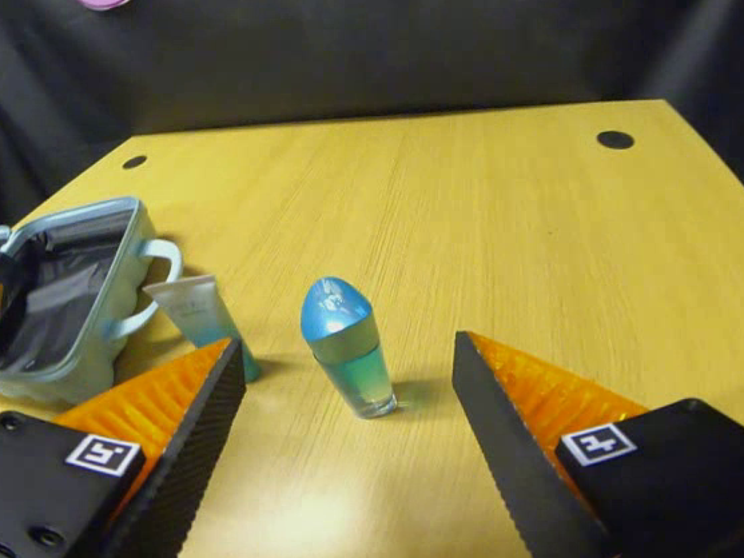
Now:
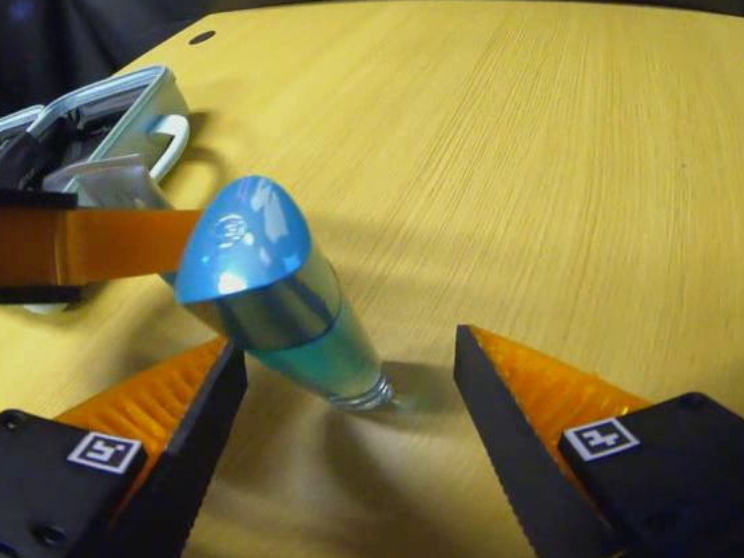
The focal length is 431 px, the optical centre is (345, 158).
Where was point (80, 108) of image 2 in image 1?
[48, 231]
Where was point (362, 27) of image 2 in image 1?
[286, 148]
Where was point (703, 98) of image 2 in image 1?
[573, 175]
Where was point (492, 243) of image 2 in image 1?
[440, 303]
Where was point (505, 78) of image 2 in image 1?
[417, 185]
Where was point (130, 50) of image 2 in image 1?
[56, 170]
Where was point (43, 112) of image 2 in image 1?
[11, 234]
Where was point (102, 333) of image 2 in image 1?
hidden
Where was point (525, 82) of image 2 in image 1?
[433, 186]
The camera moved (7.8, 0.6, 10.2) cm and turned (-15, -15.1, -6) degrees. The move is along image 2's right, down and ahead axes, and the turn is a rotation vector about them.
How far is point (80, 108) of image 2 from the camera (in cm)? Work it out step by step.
Match in image 1: (48, 231)
Lens distortion: too large to triangulate
Estimated depth ~ 49.5 cm
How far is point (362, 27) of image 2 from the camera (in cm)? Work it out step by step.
Match in image 1: (286, 148)
Lens distortion: too large to triangulate
Estimated depth ~ 59.1 cm
